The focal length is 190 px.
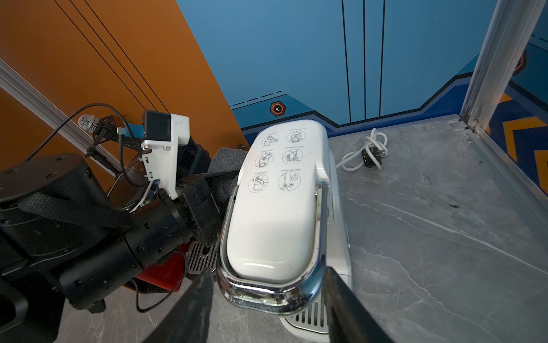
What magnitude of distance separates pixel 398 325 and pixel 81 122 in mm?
841

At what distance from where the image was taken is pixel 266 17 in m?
0.411

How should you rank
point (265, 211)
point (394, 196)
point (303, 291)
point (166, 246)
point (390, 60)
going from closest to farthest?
1. point (303, 291)
2. point (265, 211)
3. point (166, 246)
4. point (394, 196)
5. point (390, 60)

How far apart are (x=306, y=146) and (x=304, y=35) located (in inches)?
12.95

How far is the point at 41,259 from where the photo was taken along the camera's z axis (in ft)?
0.471

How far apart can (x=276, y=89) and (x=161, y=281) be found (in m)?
0.488

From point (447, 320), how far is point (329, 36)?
49.5 centimetres

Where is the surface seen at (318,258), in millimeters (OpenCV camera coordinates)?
(38, 64, 146)

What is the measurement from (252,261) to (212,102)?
50.5 centimetres

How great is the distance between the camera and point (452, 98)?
1.547ft

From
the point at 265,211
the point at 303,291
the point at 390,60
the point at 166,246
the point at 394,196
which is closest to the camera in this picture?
the point at 303,291

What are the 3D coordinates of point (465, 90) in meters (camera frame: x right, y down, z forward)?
(0.469, -0.169, 0.454)

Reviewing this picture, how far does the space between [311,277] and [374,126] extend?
52.5 cm

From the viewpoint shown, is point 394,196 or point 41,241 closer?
point 41,241

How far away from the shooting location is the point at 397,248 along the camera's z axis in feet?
1.064

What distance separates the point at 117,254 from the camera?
17.8cm

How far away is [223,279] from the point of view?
155 mm

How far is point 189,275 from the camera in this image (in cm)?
40.4

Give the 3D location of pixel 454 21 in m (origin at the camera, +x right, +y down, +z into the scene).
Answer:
(0.364, -0.266, 0.374)

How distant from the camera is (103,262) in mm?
172

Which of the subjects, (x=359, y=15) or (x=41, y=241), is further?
(x=359, y=15)

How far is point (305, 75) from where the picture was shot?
48.4 cm

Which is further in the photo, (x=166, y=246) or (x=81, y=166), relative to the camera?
(x=166, y=246)
